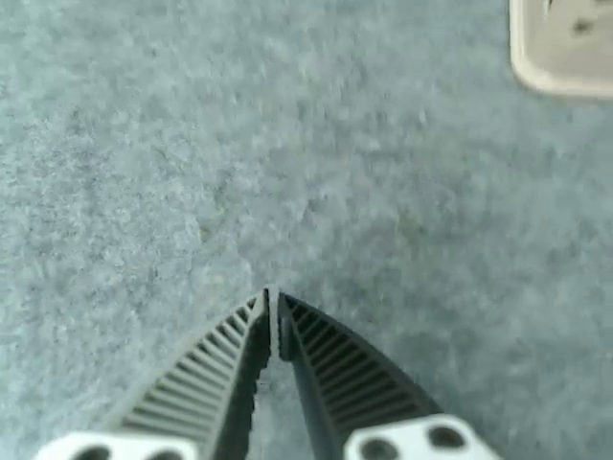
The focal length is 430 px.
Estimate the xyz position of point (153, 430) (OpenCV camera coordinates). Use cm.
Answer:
(-2.7, 3.6, 7.8)

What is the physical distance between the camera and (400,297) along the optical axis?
0.166 metres

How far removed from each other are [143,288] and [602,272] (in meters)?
0.178

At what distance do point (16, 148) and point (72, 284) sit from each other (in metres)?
0.075

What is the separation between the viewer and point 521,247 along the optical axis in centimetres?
17.1

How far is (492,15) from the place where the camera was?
21.8 centimetres

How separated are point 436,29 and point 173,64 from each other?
0.131m

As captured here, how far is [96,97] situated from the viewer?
0.208 meters

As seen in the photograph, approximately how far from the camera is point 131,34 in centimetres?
22.3

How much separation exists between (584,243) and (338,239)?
96mm

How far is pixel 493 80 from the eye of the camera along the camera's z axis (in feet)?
0.662

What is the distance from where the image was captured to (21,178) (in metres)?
0.194

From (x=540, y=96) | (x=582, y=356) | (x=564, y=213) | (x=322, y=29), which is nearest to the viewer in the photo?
(x=582, y=356)

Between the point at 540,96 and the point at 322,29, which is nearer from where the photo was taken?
the point at 540,96

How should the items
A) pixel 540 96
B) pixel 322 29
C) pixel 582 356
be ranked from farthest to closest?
pixel 322 29 > pixel 540 96 > pixel 582 356

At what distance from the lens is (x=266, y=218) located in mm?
181

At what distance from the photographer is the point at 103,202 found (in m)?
0.187

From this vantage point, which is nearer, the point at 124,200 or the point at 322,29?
the point at 124,200

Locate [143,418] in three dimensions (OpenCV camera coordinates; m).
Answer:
(-0.030, 0.035, 0.082)

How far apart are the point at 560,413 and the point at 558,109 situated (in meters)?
0.128

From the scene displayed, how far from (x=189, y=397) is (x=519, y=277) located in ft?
0.436

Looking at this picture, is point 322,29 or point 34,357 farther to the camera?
point 322,29

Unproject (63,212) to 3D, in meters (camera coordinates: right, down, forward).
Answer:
(-0.104, -0.008, 0.187)
